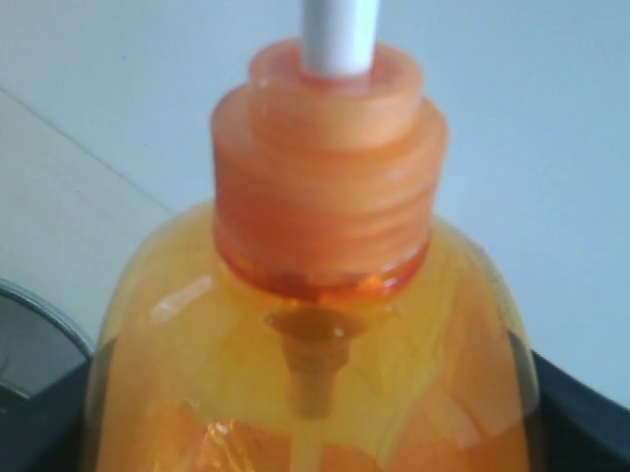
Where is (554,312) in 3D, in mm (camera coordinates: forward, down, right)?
(384, 75, 189)

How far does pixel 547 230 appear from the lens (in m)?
0.361

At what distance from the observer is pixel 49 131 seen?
498 mm

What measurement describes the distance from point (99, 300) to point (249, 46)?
0.754 feet

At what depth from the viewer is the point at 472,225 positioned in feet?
1.254

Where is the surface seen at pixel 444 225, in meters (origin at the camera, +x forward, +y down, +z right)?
(0.393, 0.008, 0.106)

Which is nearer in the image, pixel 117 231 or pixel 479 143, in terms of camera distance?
pixel 479 143

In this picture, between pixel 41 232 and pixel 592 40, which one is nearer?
pixel 592 40

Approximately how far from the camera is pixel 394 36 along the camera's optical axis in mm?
349

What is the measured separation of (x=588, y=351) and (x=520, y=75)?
224 millimetres

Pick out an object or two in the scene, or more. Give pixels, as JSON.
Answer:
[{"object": "orange soap bottle", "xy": [315, 324]}]

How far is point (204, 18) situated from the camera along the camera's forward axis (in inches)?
15.62

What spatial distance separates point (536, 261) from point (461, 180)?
0.279 feet

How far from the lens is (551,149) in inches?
13.30

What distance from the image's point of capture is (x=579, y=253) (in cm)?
35.9

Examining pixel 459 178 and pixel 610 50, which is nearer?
pixel 610 50

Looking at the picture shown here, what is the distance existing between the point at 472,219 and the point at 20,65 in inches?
17.98

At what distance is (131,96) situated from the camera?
454 mm
